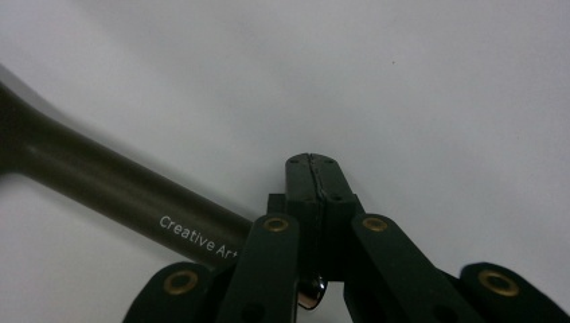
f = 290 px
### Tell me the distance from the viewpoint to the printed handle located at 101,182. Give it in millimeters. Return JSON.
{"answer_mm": 74}

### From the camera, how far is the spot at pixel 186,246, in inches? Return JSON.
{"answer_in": 3.0}

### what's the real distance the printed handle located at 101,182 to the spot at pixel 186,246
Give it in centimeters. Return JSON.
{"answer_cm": 2.7}

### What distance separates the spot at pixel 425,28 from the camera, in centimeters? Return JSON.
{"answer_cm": 13.7}

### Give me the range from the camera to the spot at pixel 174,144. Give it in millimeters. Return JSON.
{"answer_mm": 107}

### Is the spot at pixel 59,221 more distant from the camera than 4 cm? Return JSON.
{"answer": true}

